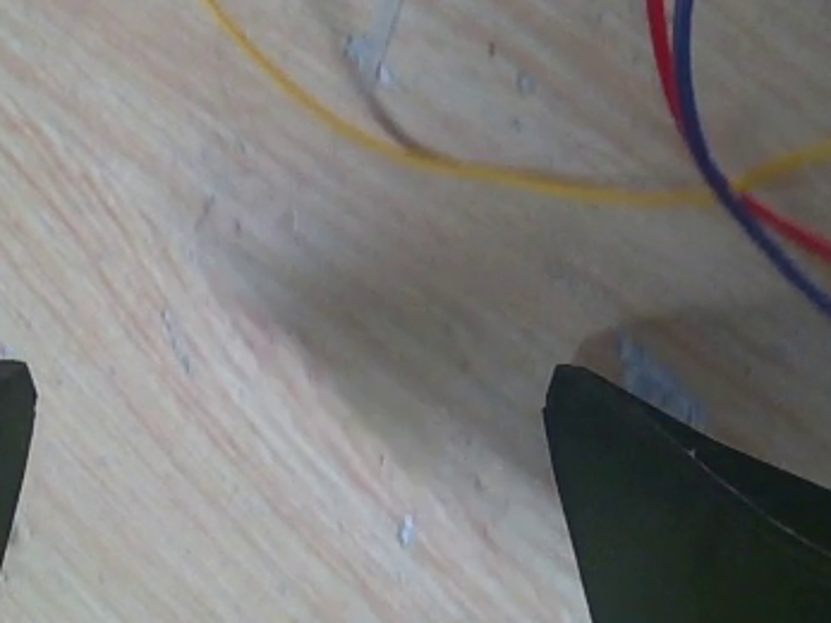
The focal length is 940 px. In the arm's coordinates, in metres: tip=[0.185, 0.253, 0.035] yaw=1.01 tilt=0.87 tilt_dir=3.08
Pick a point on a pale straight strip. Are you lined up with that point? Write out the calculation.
Pale straight strip: at (367, 51)
Spot straight below the gripper: (360, 353)
Error right in the image ≈ 0.001 m
Error up in the image ≈ 0.054 m
Image right, in the arm's axes = (cos(yaw), sin(yaw)) = (cos(1.01), sin(1.01)) = (0.532, 0.847)
Image up, in the arm's axes = (-sin(yaw), cos(yaw)) = (-0.847, 0.532)
Move = error right · image right + error up · image up = 0.001 · (0.532, 0.847) + 0.054 · (-0.847, 0.532) = (-0.045, 0.030) m
Goal = tip + move = (0.185, 0.253) + (-0.045, 0.030) = (0.140, 0.283) m
Distance to move = √((-0.045)² + 0.030²) = 0.054 m
Lined up (within 0.02 m)? 0.054 ≥ 0.02, so no
